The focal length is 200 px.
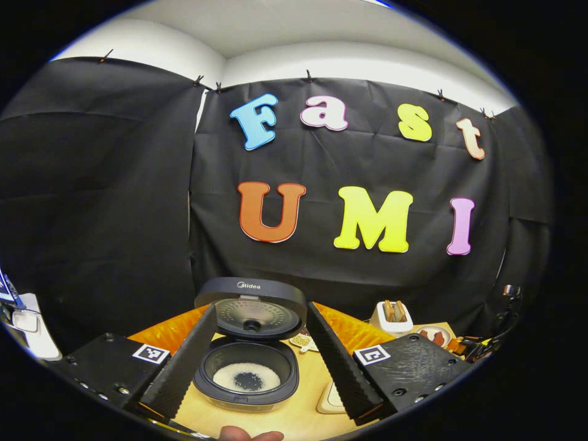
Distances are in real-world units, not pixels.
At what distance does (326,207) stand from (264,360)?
67.2 cm

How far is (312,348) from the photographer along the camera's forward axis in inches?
20.49

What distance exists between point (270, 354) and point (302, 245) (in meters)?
0.526

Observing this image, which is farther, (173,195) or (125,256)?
(173,195)

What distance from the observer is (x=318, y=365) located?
43.6 centimetres

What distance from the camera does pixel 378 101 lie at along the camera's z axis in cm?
72.2

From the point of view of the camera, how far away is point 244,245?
86.5 cm

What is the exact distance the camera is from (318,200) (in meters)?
0.818

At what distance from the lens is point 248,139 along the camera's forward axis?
33.56 inches

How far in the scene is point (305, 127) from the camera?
806 millimetres

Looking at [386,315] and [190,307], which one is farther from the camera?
[190,307]

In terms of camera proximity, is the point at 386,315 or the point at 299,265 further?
the point at 299,265

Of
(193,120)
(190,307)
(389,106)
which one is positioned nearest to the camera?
(389,106)

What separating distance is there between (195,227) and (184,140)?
1.708 ft

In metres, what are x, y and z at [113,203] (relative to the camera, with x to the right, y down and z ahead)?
(-0.724, -0.088, 0.539)

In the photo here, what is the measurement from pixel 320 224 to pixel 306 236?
0.268 feet

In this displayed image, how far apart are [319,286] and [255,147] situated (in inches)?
30.71

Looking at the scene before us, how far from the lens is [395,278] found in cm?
74.7

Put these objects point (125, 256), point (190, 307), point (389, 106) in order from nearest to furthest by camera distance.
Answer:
point (125, 256)
point (389, 106)
point (190, 307)

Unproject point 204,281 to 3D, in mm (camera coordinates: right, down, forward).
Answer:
(-476, 375, 926)

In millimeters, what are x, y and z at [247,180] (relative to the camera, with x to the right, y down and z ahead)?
(-213, -212, 868)

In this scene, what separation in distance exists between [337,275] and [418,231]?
1.394 ft

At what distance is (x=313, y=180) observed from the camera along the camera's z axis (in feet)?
2.688
